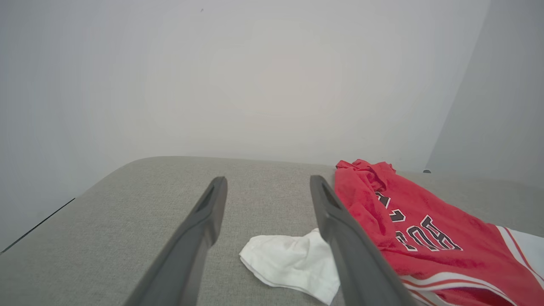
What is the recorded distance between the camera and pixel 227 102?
0.607m

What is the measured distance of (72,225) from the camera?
288 millimetres

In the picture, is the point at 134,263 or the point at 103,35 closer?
the point at 134,263

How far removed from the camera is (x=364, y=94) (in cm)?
61.4

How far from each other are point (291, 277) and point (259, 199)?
122 millimetres

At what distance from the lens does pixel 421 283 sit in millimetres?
205

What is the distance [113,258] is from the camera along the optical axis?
0.784ft

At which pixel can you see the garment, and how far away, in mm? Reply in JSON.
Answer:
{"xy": [408, 230], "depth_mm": 264}

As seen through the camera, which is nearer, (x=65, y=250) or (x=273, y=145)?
(x=65, y=250)

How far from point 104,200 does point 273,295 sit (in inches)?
12.30

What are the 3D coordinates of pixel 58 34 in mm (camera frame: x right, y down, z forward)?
(-516, -272, 472)

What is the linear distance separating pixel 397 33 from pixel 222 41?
1.508ft

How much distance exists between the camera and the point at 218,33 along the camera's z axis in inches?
20.24

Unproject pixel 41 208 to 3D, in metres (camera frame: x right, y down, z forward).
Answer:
(-0.799, 0.214, 0.679)

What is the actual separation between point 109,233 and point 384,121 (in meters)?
0.709

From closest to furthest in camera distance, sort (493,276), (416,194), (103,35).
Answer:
(493,276)
(416,194)
(103,35)

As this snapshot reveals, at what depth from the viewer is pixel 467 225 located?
0.879 feet

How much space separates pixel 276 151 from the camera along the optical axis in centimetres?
67.4
